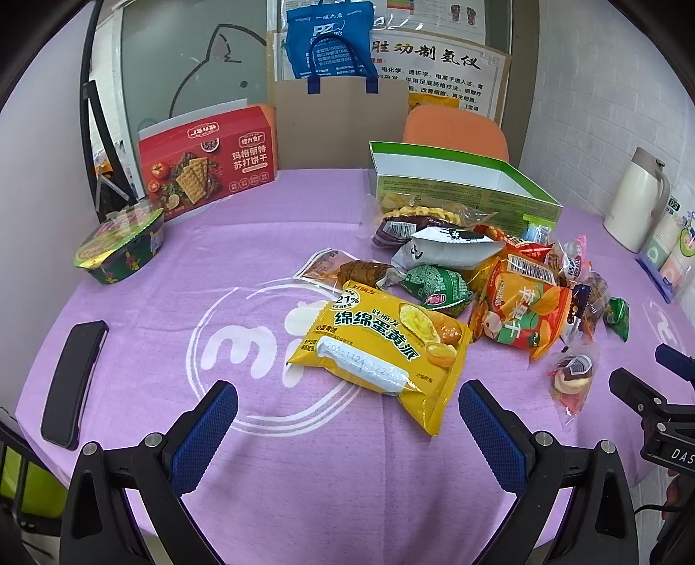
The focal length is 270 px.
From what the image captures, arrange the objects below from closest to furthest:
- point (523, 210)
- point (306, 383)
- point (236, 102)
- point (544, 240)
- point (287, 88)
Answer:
point (306, 383), point (544, 240), point (523, 210), point (236, 102), point (287, 88)

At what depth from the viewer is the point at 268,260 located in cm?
27.4

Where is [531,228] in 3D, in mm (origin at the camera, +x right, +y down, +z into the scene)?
(230, -97, 273)

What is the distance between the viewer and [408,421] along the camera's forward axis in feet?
0.523

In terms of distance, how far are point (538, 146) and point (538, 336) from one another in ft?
3.585

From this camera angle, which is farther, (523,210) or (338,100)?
(338,100)

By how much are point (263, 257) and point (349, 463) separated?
222 mm

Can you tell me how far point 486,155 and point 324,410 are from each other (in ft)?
2.761

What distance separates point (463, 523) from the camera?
109mm

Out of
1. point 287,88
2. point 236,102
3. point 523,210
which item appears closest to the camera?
point 523,210

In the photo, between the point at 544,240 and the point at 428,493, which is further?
the point at 544,240

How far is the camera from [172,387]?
167mm

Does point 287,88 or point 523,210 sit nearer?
point 523,210

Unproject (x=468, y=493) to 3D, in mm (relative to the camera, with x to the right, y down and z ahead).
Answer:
(72, 115, 122)

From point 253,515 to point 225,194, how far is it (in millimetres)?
456

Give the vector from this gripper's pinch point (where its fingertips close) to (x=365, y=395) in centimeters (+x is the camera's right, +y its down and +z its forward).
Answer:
(1.1, 2.5, 4.2)

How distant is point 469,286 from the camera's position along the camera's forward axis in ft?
0.699

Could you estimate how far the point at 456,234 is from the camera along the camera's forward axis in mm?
193

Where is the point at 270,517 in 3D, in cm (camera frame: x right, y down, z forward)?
(-4.5, 12.1, 11.3)

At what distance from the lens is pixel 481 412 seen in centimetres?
8.5

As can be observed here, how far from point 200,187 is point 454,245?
40.1cm

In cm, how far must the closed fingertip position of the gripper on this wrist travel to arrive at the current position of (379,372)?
2.6

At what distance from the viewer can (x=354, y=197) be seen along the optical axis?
1.263 ft

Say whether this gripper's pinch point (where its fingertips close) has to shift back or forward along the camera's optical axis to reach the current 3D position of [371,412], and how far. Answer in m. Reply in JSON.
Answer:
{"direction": "forward", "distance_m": 0.034}

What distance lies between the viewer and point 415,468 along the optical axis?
13.7 cm

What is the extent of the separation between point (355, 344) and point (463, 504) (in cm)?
12.4

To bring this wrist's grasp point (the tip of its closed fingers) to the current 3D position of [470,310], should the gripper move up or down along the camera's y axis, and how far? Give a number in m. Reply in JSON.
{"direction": "up", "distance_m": 0.030}
